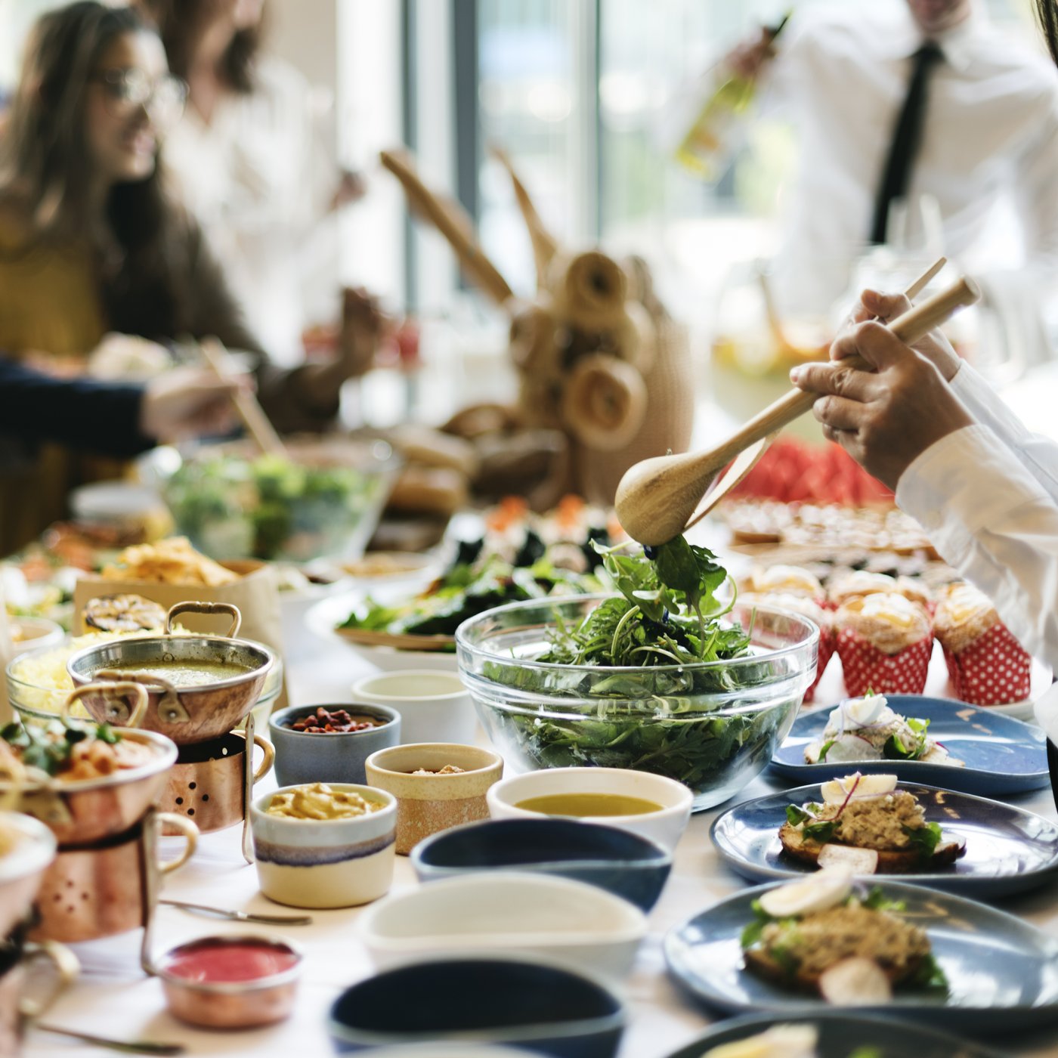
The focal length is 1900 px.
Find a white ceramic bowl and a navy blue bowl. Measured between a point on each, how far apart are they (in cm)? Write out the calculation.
White ceramic bowl: pixel (505, 922), depth ≈ 103.8 cm
Navy blue bowl: pixel (552, 855), depth ≈ 110.6 cm
Difference in the image plane ≈ 3.6 cm
Depth difference = 110.6 - 103.8 = 6.8 cm
Total distance = √(difference in the image plane² + depth difference²) = √(3.6² + 6.8²) = 7.7 cm
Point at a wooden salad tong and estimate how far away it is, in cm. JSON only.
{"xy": [694, 472], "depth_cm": 126.9}
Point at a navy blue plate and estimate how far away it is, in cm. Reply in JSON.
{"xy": [949, 726], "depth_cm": 143.9}
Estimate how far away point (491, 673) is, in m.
1.305
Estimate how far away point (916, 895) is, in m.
1.098
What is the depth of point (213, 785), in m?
1.223
